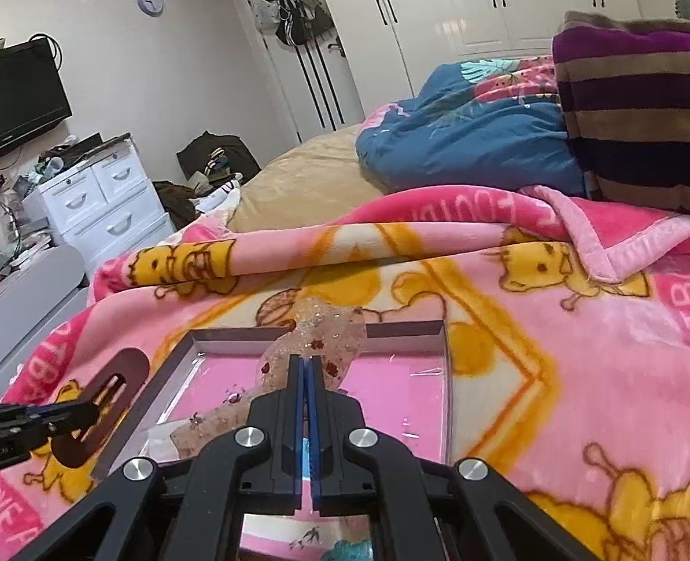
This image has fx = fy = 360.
Is it more than 20 cm from the camera to point (x=503, y=213)? Write 1 for yes and 0 for no. -> 1
Is it more than 70 cm from the camera to point (x=564, y=47)? Write 1 for yes and 0 for no. -> 0
Is it more than 30 cm from the camera to point (x=532, y=457)? Write 1 for yes and 0 for no. -> 0
Is it more than 210 cm from the camera to point (x=104, y=245)? Write 1 for yes and 0 for no. -> 0
Is it more than 200 cm from the camera to point (x=339, y=174)? Write 1 for yes and 0 for no. -> 0
Is it more than 300 cm from the camera to point (x=146, y=208)? Write 1 for yes and 0 for no. -> 0
What's the range from the camera to point (x=34, y=121) in centimetres? -> 102.2 cm
